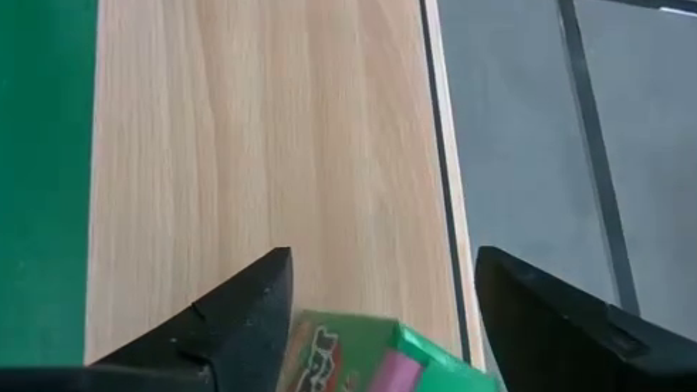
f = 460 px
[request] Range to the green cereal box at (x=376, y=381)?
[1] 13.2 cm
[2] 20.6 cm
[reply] 1
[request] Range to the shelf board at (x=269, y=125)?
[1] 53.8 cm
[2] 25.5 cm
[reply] 2
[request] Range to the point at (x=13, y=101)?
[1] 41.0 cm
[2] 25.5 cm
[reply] 2
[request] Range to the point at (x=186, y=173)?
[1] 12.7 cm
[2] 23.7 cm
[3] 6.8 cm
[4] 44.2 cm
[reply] 2
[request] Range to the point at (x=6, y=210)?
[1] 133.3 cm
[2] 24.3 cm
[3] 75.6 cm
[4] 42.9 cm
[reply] 2
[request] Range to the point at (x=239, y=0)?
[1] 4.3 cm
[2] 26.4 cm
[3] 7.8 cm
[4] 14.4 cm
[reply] 2
